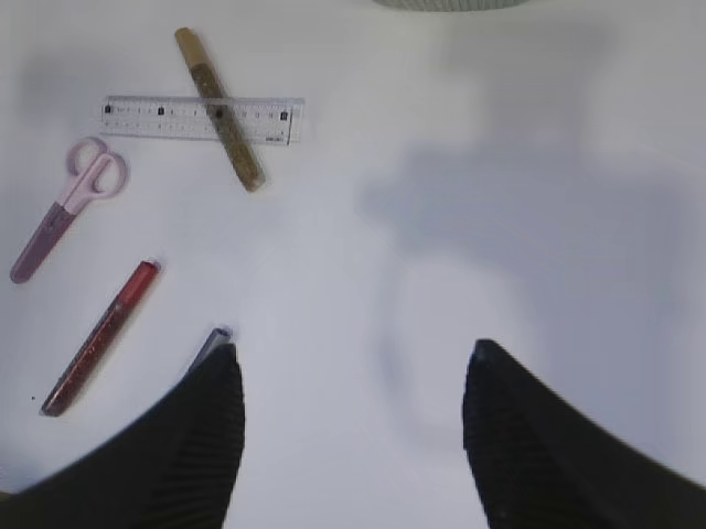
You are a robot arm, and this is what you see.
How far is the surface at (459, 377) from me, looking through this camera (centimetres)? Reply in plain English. In this image, the depth of the surface at (459, 377) is roughly 31.8 cm.
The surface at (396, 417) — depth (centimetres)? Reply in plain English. The camera sees the surface at (396, 417) at a depth of 32.6 cm.
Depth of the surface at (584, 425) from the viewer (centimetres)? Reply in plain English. The estimated depth of the surface at (584, 425) from the camera is 8.3 cm.
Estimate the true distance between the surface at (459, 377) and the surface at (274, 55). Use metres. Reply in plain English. The direct distance between the surface at (459, 377) and the surface at (274, 55) works out to 0.244 m.
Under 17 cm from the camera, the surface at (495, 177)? No
